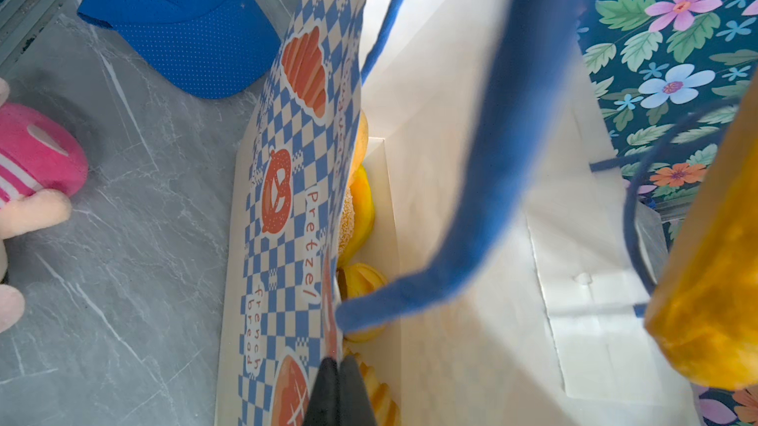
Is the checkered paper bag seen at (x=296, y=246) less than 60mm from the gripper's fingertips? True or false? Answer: false
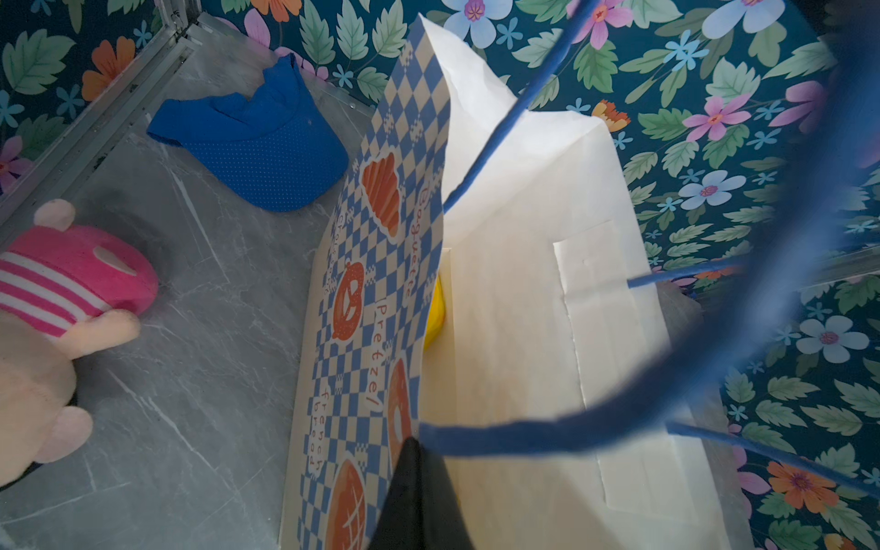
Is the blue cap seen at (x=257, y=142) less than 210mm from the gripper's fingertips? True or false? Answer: false
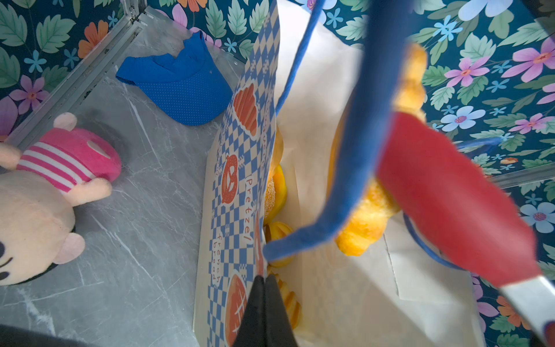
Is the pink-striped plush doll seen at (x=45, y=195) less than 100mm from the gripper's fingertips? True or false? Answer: false
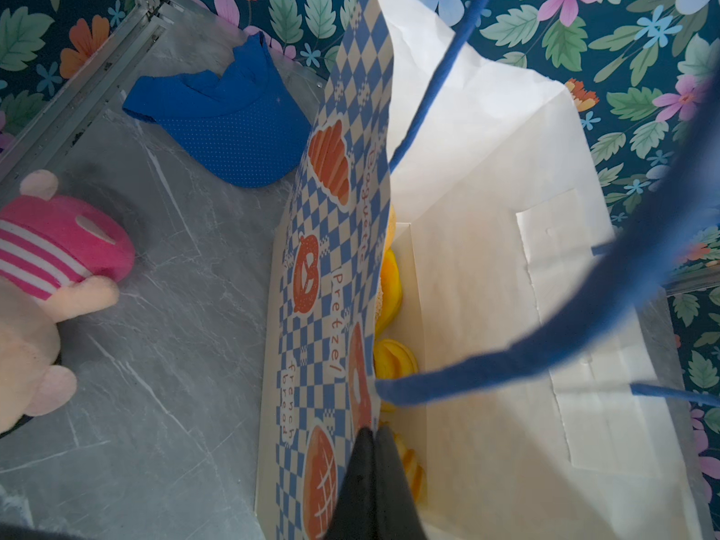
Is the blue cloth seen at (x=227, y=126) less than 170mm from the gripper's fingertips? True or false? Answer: false
